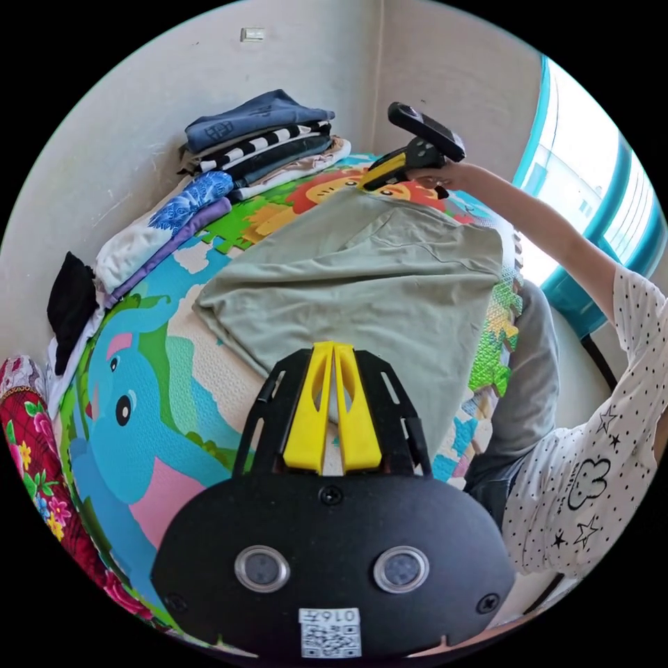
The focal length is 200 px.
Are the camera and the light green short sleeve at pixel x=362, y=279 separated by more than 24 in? no
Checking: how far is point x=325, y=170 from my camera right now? 25.0 in
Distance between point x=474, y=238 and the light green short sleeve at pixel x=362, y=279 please 12.5 in
